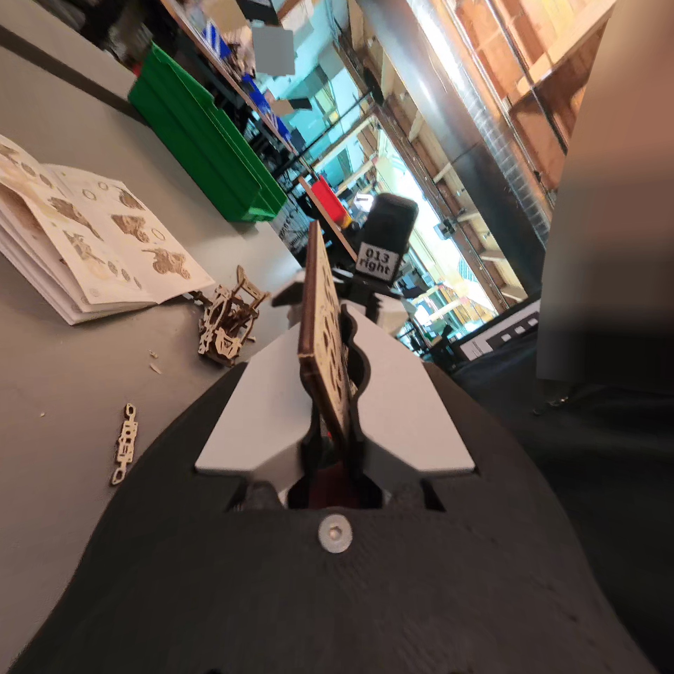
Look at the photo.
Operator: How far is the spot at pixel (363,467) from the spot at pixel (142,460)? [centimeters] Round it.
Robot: 5 centimetres.
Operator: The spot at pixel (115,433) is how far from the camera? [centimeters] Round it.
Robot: 19 centimetres.
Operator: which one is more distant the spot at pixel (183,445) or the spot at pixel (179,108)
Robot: The spot at pixel (179,108).
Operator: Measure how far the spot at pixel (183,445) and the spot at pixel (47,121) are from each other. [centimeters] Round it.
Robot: 46 centimetres.
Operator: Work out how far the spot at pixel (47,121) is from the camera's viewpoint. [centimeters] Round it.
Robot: 31 centimetres.
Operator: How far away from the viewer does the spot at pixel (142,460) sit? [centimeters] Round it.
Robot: 7 centimetres.
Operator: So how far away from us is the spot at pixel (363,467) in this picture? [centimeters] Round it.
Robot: 8 centimetres.
